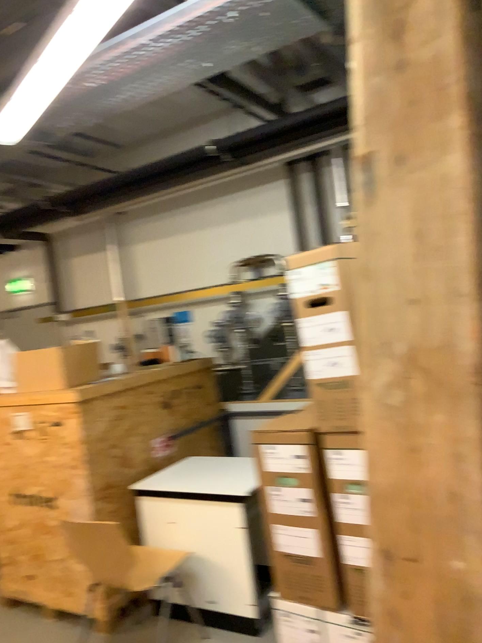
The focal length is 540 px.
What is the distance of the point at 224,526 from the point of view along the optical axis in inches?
111

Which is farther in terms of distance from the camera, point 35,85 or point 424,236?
point 35,85

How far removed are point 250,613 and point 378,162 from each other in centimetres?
221

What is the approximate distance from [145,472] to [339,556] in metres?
1.78

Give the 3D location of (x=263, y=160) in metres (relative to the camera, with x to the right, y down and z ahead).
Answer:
(0.16, -1.17, 3.94)

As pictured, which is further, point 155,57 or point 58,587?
point 58,587

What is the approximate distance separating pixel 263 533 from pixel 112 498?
1.17 metres

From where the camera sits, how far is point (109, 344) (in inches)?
134

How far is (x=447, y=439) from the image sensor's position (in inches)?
39.4

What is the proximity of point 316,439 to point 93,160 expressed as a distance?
3442 mm

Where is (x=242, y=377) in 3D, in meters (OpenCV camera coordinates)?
(0.01, 0.42, 4.04)

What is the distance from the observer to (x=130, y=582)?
8.85ft

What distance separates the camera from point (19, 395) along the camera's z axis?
3.16 metres

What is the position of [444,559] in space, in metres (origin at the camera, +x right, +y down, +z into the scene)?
(0.37, 0.43, 1.00)

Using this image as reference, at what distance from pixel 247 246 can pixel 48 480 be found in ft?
8.35

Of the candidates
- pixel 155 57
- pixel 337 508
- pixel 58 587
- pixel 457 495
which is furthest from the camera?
pixel 58 587

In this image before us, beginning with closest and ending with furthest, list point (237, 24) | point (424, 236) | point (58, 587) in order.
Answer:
point (424, 236), point (237, 24), point (58, 587)

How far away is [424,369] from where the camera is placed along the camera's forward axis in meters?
1.05

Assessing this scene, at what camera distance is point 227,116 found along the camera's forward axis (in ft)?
12.0

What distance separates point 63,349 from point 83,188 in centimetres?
158

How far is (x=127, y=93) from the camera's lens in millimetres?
2800

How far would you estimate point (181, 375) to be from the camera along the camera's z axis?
3758mm

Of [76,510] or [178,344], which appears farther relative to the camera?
[178,344]
